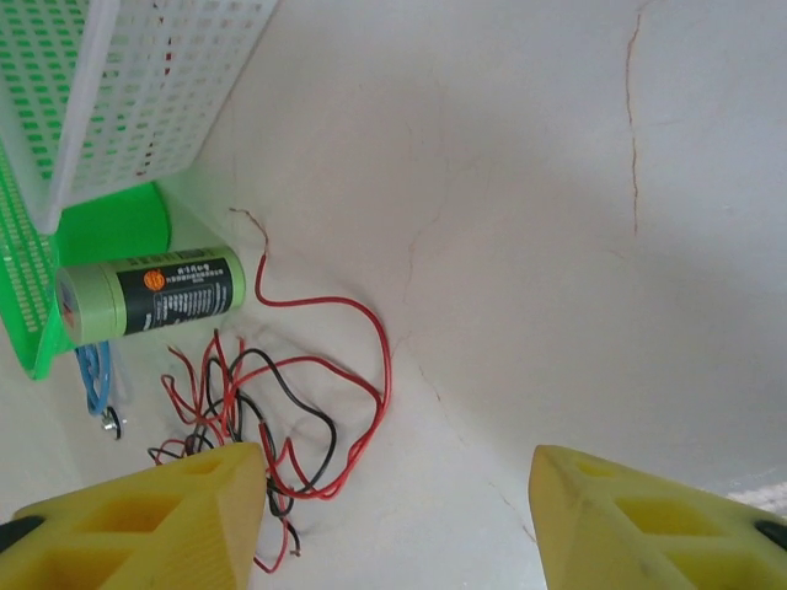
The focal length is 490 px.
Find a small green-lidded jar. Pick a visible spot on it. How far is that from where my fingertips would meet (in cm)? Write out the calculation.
Where the fingertips would meet: at (398, 467), depth ≈ 9.4 cm
Small green-lidded jar: at (107, 300), depth ≈ 28.2 cm
Ahead = object depth − fingertip depth = 28.2 − 9.4 = 18.8 cm
Right of the fingertips ≈ -16.8 cm
Down from the fingertips ≈ -3.0 cm
Distance = √(ahead² + right² + down²) = √(18.8² + (-16.8)² + (-3.0)²) = 25.4 cm
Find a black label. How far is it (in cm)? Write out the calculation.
Position in the image: (170, 294)
Edge pixels: (126, 302), (231, 286)
Span in the image = √((231 − 126)² + (302 − 286)²) = 106 px
Real span ≈ 6.8 cm
Distance from the camera = focal length × real span ÷ span in the image = 490 × 6.8 ÷ 106 = 31.4 cm
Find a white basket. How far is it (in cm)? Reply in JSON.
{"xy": [116, 86], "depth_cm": 22.9}
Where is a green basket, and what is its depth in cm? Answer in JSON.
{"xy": [124, 224], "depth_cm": 37.3}
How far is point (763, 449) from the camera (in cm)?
15.4
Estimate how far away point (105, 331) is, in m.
0.287
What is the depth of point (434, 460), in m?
0.253
